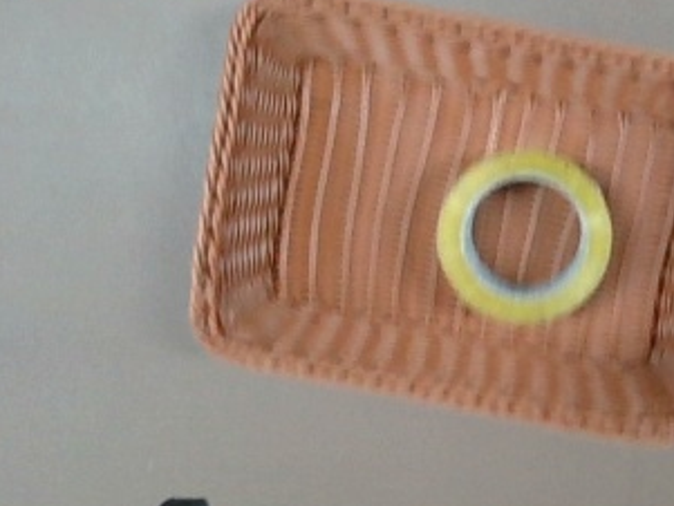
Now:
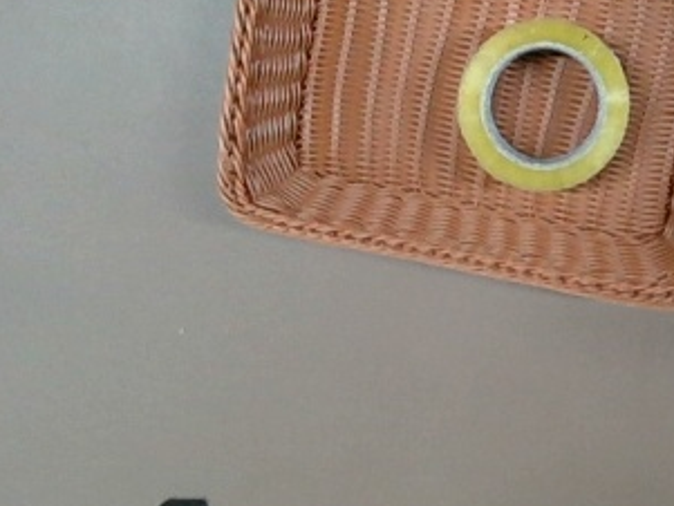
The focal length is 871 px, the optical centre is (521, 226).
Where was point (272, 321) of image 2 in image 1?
[244, 456]
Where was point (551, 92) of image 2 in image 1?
[532, 222]
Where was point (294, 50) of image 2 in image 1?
[271, 178]
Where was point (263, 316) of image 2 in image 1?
[235, 451]
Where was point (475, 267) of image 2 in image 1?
[457, 401]
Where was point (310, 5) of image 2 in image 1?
[288, 133]
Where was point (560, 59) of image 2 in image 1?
[541, 189]
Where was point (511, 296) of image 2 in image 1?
[494, 428]
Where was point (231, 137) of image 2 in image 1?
[204, 269]
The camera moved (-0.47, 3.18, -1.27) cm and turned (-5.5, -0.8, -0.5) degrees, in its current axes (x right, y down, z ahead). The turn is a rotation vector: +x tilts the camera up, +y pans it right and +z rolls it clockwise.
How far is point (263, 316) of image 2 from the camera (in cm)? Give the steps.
Same point in image 1: (235, 451)
Lens distortion: small
Corrected for the turn = (235, 451) rotated by (5.5, 0.8, 0.5) degrees = (252, 361)
Parallax in y = 361 - 316 = 45 px
Pixels from centre = 361 - 226 = 135 px
Depth = (focal length × move down - pixels from centre × move ahead) / parallax = (871 × 3.18 - 135 × (-1.27)) / 45 = (2769.78 - (-171.45)) / 45 = 2941.23 / 45 = 65.4 cm
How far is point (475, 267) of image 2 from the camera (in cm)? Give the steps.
Same point in image 1: (457, 401)
Lens distortion: small
Corrected for the turn = (457, 401) rotated by (5.5, 0.8, 0.5) degrees = (469, 315)
Parallax in y = 315 - 267 = 48 px
Pixels from centre = 315 - 226 = 89 px
Depth = (focal length × move down - pixels from centre × move ahead) / parallax = (871 × 3.18 - 89 × (-1.27)) / 48 = (2769.78 - (-113.03)) / 48 = 2882.81 / 48 = 60.1 cm
